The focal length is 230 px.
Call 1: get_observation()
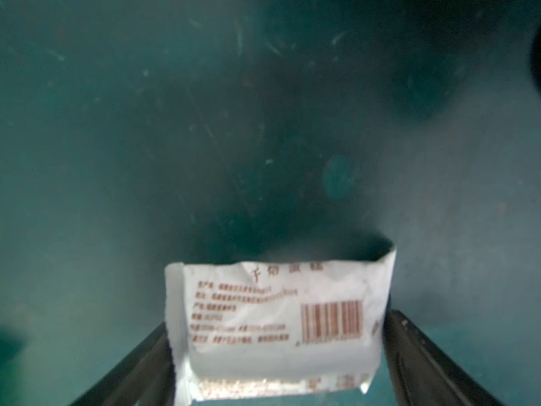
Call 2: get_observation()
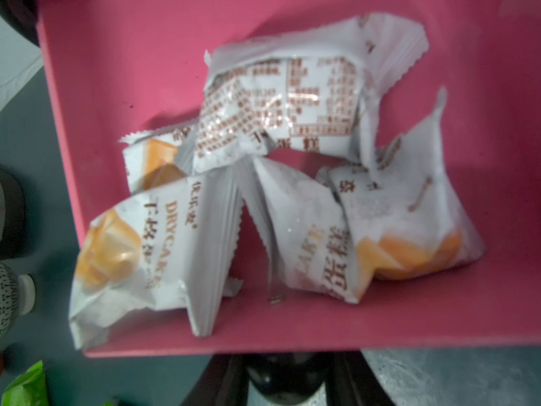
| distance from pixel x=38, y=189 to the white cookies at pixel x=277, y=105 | 42.9 centimetres. |
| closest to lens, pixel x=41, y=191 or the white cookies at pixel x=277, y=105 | The white cookies at pixel x=277, y=105. |
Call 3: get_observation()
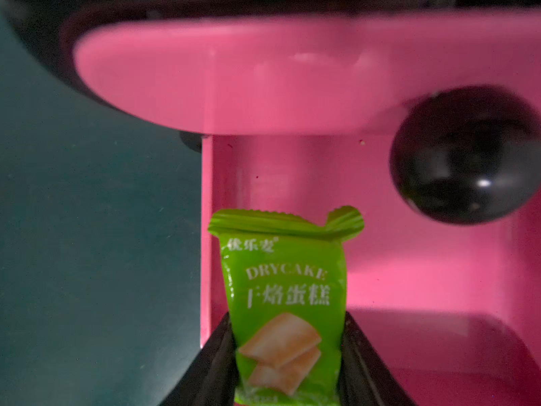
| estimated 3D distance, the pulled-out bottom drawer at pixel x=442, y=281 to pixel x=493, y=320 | 3.5 centimetres. |
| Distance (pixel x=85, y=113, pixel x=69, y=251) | 10.0 centimetres. |
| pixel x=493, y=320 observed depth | 13.1 centimetres. |
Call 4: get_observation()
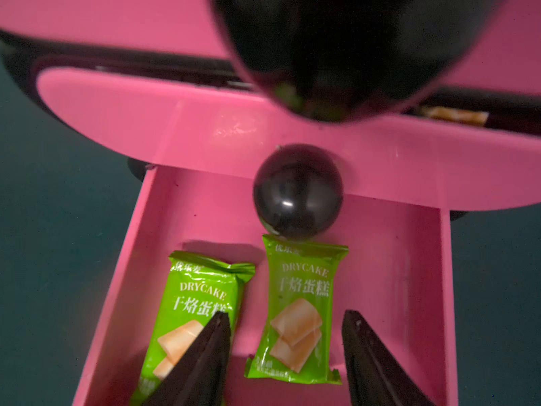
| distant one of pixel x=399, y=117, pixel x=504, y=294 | Pixel x=504, y=294. |
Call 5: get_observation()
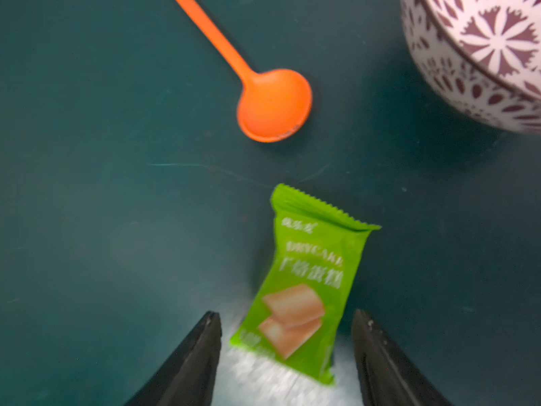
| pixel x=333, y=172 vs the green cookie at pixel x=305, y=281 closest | The green cookie at pixel x=305, y=281. |
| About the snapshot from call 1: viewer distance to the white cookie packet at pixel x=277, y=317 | 8.3 centimetres. |
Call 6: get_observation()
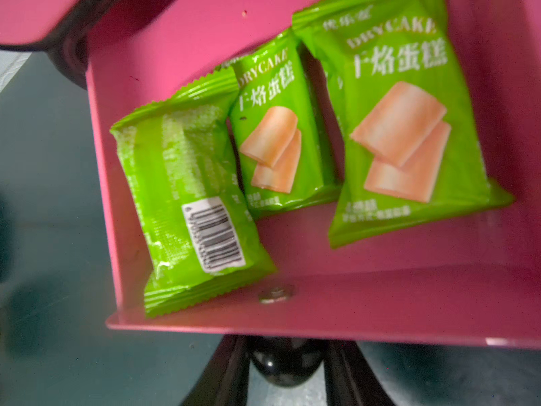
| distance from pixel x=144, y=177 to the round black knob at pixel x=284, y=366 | 8.2 centimetres. |
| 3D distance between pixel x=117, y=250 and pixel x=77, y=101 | 21.2 centimetres. |
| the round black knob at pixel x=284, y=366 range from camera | 7.7 centimetres. |
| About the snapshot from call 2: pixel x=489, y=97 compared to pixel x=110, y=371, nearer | Pixel x=489, y=97. |
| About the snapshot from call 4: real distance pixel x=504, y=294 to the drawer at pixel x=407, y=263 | 8.2 centimetres. |
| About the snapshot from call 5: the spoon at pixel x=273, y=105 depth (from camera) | 12.8 centimetres. |
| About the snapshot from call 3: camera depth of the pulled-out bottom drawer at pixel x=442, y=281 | 13.5 centimetres. |
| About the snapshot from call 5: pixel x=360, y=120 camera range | 12.6 centimetres. |
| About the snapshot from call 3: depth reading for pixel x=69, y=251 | 17.7 centimetres. |
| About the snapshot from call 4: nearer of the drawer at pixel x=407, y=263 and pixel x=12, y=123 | The drawer at pixel x=407, y=263. |
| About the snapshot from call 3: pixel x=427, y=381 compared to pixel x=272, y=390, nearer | Pixel x=272, y=390. |
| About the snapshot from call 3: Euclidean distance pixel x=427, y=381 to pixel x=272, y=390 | 11.6 centimetres. |
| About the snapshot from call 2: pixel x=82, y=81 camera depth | 11.7 centimetres. |
